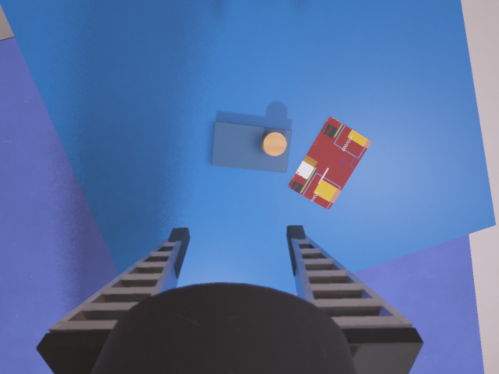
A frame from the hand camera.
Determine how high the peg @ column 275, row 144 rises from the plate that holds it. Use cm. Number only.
1.7
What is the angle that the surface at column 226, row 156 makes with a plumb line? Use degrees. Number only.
90
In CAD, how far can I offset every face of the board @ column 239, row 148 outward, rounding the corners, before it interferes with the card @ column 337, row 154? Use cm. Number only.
1.0
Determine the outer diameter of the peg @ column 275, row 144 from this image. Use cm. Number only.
2.2
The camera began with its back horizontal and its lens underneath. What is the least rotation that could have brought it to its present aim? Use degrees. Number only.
10
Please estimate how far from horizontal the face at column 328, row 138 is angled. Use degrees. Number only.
0
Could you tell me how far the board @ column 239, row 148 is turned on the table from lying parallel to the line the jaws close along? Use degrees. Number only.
8
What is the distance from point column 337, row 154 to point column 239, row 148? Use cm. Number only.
10.4
